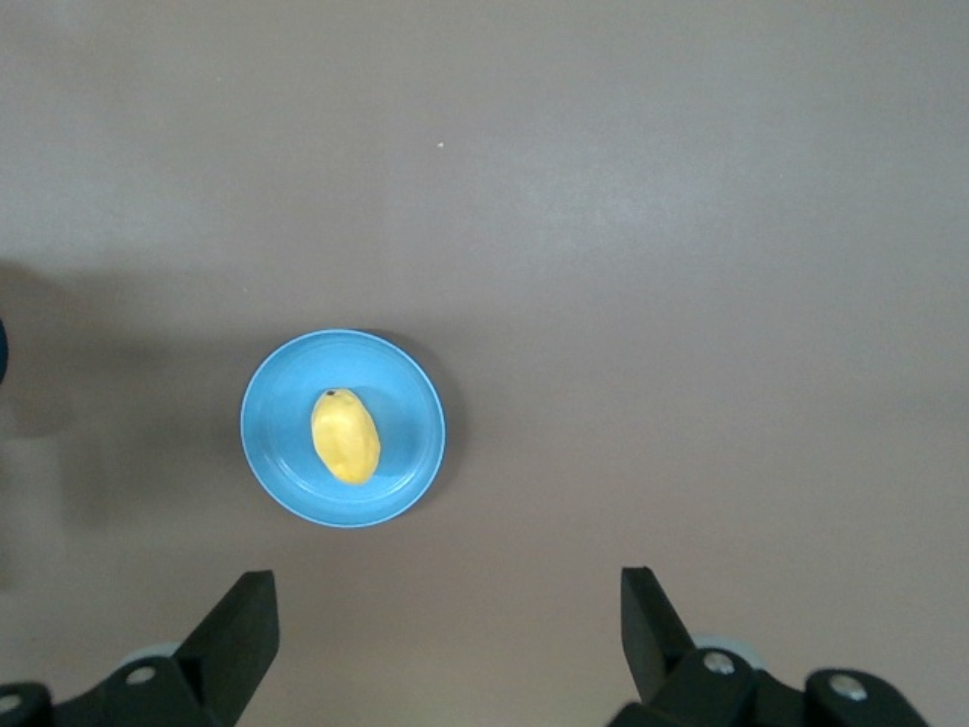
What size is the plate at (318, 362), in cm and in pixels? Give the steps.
Actual span ≈ 19.6 cm
Opposite edges: (241, 427), (444, 427)
Span in pixels = 444 - 241 = 203 px
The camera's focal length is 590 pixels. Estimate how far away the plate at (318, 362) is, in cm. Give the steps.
Distance from the camera = focal length × actual span / span in pixels = 590 × 19.6 / 203 = 57.0 cm
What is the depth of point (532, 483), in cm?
58.5
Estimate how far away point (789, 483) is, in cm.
57.9
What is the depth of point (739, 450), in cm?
57.4
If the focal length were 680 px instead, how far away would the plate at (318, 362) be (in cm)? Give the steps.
Distance from the camera = focal length × actual span / span in pixels = 680 × 19.6 / 203 = 65.7 cm
